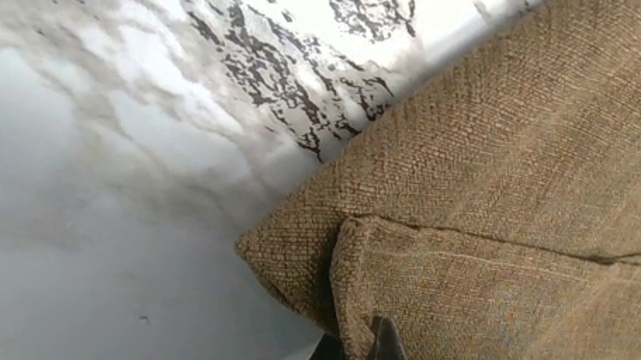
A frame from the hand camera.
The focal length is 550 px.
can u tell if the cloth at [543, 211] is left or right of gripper right
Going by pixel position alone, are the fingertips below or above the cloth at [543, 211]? below
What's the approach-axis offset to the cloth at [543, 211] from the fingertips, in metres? 0.047
